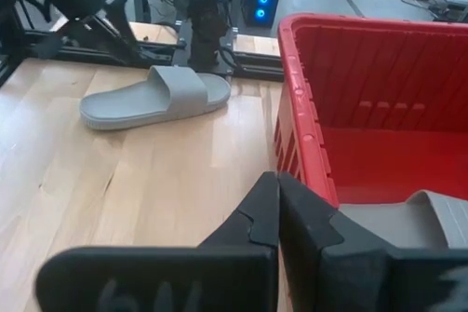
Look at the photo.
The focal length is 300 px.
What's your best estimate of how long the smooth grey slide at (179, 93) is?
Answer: 26.0 centimeters
